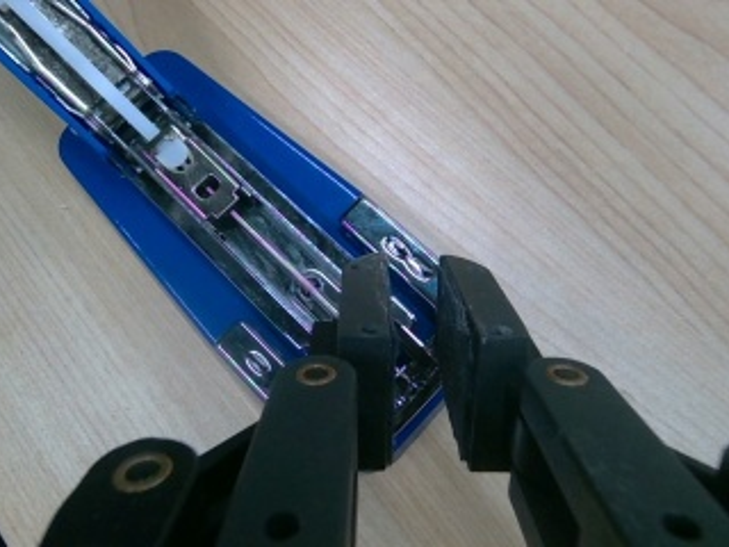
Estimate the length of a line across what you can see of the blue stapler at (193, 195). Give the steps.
True span ≈ 5.3 cm
Edges: (142, 258), (260, 116)
Span in pixels = √((260 - 142)² + (258 - 116)²) = 185 px
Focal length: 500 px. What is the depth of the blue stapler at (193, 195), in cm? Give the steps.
Depth = focal length · true span / span in pixels = 500 · 5.3 / 185 = 14.3 cm
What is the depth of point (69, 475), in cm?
13.1
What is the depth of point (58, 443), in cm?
13.4
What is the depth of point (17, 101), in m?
0.16
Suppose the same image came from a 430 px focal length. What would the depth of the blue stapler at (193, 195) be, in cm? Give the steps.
Depth = focal length · true span / span in pixels = 430 · 5.3 / 185 = 12.3 cm
